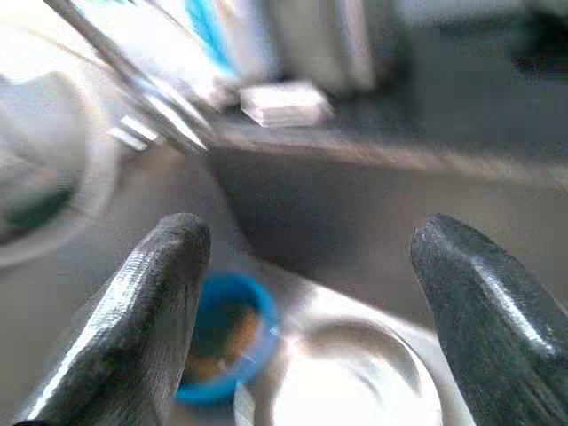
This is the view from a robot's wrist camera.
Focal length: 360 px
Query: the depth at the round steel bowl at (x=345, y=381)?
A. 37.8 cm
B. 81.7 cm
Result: A
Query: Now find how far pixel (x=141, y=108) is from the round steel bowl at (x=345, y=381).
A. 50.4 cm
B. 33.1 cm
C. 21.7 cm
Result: B
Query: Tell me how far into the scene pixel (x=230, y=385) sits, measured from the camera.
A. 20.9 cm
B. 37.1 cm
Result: B
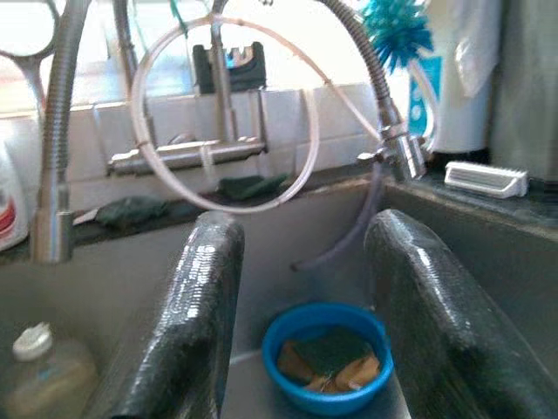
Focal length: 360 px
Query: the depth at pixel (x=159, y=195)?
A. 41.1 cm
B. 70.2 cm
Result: A
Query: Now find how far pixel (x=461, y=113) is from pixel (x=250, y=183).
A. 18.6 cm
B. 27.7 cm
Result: B
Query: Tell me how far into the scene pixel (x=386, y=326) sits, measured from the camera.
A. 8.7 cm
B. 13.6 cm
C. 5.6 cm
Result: A
